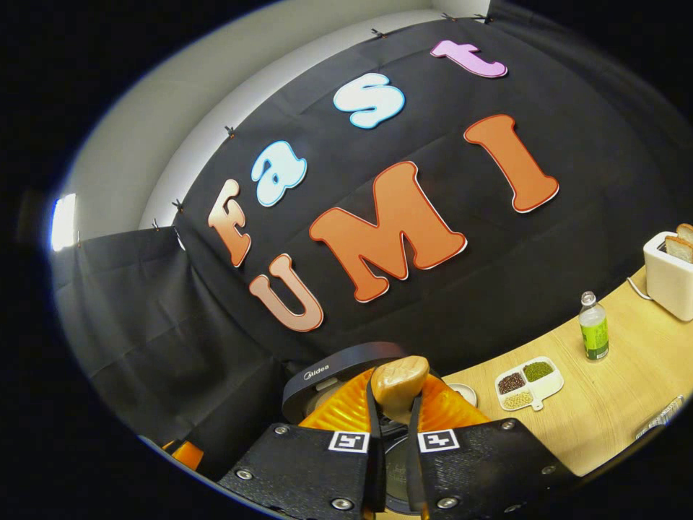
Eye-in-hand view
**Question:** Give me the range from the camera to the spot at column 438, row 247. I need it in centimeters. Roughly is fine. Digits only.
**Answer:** 56

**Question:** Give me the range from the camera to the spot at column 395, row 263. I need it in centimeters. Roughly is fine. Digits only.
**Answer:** 61

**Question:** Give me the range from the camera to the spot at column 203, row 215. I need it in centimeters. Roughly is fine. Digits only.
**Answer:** 96

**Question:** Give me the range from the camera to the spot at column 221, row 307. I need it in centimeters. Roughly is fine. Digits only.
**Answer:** 106

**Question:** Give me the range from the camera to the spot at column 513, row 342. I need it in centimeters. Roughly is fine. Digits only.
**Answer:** 52

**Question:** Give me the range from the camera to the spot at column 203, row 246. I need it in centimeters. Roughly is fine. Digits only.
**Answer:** 102

